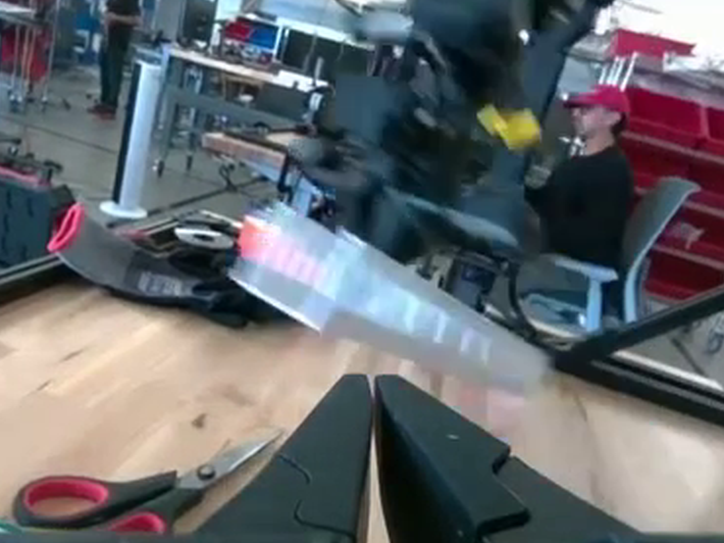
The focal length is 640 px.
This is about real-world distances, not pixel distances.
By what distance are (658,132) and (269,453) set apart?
3664mm

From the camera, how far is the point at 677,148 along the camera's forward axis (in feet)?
11.76

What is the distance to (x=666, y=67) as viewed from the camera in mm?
3767

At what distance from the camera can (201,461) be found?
15.19 inches

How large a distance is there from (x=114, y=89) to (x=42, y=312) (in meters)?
4.37

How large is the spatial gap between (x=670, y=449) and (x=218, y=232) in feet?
1.72

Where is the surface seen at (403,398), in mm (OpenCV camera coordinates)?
(6, 19, 92)

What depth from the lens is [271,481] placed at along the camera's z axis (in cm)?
6.6

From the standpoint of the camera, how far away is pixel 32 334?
47.3cm

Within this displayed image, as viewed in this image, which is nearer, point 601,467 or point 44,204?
point 601,467

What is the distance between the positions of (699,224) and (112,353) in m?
3.90

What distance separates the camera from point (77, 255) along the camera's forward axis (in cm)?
56.8

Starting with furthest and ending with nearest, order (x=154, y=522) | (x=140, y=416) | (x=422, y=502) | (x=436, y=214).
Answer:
(x=140, y=416) → (x=436, y=214) → (x=154, y=522) → (x=422, y=502)

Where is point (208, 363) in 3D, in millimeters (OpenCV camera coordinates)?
(-125, 75, 509)

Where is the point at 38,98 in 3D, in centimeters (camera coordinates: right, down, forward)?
(-223.4, -119.2, 423.4)

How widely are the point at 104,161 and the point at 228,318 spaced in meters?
3.80

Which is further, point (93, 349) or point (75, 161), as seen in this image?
point (75, 161)

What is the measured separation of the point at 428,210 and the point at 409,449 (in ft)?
0.98

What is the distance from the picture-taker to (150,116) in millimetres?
3760

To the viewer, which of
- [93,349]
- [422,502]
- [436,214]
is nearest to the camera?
[422,502]

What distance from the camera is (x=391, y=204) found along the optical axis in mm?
375

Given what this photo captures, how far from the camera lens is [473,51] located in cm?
36.6

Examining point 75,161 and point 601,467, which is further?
point 75,161
